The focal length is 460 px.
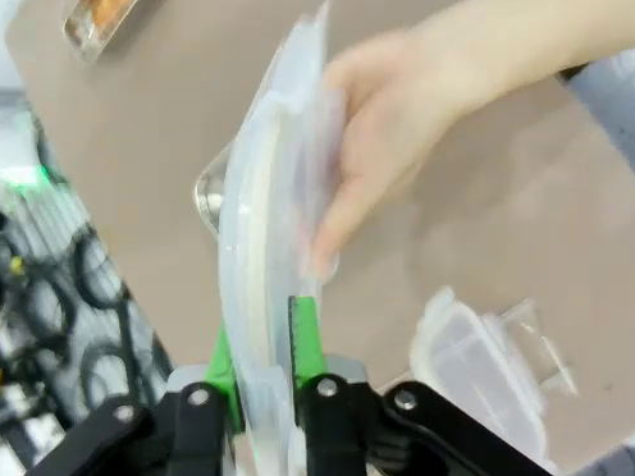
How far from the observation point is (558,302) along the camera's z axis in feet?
1.402

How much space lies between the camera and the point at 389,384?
19.82 inches

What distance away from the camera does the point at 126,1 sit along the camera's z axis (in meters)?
0.599

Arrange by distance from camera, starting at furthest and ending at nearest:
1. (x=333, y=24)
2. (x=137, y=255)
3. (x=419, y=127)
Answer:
1. (x=137, y=255)
2. (x=333, y=24)
3. (x=419, y=127)

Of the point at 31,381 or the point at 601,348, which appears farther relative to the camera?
the point at 31,381

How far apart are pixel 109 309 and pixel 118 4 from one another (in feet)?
1.888

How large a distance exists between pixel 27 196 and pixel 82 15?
1.628 feet

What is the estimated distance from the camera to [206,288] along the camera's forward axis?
0.591m

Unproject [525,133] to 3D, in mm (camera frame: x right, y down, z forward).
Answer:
(210, -103, 428)

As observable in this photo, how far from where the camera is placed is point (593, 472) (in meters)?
1.188

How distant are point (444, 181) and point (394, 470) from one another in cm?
39.8

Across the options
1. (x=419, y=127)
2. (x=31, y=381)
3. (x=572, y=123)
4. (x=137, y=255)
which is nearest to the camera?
(x=419, y=127)

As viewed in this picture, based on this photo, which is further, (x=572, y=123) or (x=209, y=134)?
(x=209, y=134)

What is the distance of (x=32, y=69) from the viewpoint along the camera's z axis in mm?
725

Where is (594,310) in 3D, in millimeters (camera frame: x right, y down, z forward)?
(284, 73, 412)

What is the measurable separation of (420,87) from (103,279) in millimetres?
804

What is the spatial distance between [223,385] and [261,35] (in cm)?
51.1

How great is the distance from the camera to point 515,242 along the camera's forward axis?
0.442 metres

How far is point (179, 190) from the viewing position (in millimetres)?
596

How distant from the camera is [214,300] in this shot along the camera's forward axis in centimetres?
58.8

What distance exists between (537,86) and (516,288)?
206 mm

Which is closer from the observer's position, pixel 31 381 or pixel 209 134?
pixel 209 134

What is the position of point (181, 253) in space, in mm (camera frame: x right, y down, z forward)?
(-182, 22, 604)
